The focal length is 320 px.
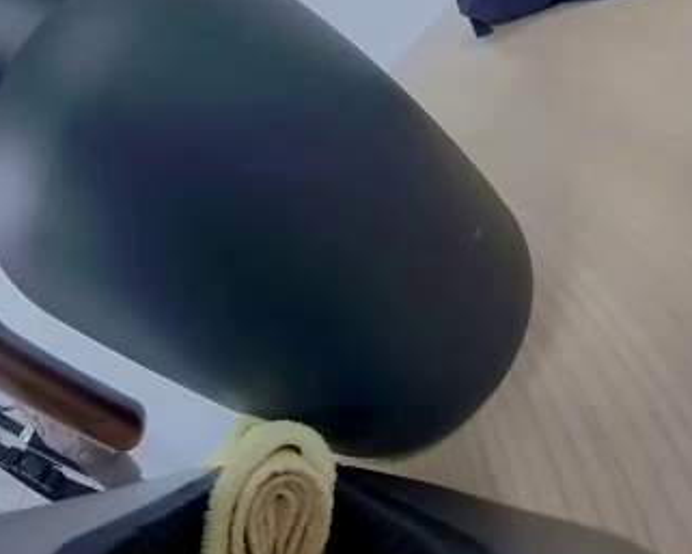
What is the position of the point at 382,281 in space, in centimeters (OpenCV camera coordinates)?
(0.9, 0.1, 8.0)

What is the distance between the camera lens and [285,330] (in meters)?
0.075

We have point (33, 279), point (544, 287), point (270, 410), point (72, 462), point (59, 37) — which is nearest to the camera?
point (59, 37)

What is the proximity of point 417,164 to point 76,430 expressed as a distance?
15.4 cm

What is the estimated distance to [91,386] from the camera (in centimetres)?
10.1

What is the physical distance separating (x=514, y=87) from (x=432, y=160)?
20.1 cm

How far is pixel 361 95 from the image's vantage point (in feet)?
0.237

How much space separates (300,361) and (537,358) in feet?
0.278

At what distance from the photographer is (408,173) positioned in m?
0.081

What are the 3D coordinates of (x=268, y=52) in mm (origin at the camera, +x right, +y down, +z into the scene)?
(-14, -46, 59)

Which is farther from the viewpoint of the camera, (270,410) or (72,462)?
(72,462)

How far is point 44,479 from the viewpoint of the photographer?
39.1cm

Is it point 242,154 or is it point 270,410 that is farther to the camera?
point 270,410

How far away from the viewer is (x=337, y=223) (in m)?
0.071

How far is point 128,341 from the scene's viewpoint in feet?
0.238

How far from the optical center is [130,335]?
2.78 inches

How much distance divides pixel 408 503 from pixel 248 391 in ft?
0.173

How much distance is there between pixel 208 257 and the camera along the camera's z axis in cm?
6.3

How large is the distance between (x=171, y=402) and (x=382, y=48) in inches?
60.45

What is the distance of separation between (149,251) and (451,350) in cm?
8.5

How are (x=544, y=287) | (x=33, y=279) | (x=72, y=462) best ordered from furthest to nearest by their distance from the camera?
(x=72, y=462)
(x=544, y=287)
(x=33, y=279)

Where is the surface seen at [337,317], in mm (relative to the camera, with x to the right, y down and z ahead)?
(-2, 10, 77)
